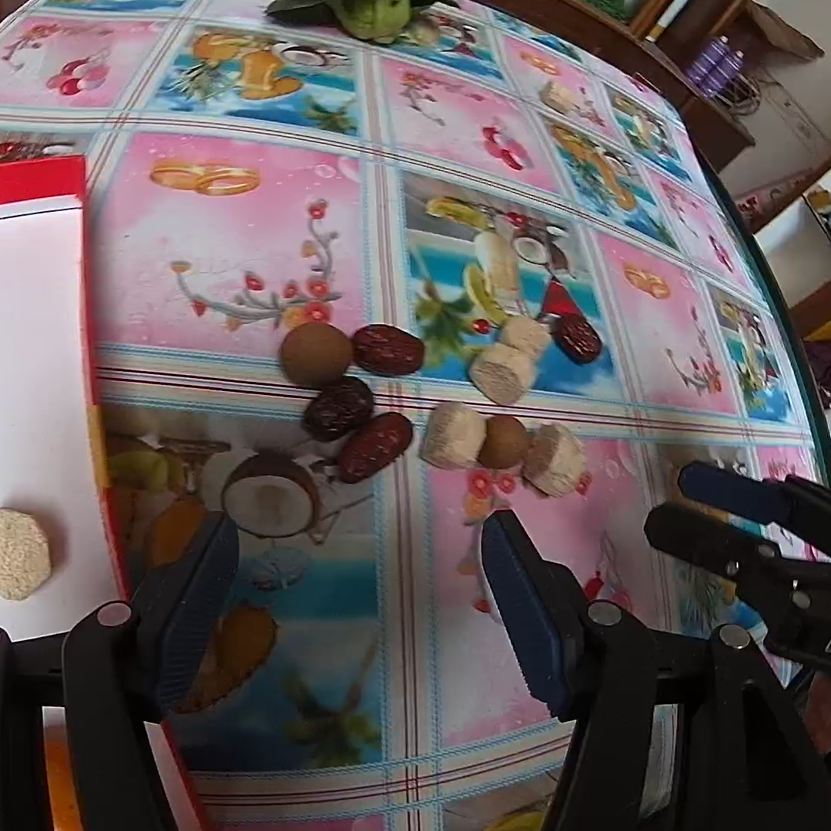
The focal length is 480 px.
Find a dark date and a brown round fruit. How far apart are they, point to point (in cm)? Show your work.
Dark date: at (342, 406), depth ≈ 16.4 cm
Brown round fruit: at (315, 353), depth ≈ 16.6 cm
Difference across the image ≈ 2.1 cm
Depth difference = 16.6 - 16.4 = 0.2 cm
Distance = √(difference across the image² + depth difference²) = √(2.1² + 0.2²) = 2.1 cm
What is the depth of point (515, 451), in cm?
17.4
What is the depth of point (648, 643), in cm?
6.1
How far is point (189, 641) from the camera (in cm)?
7.6
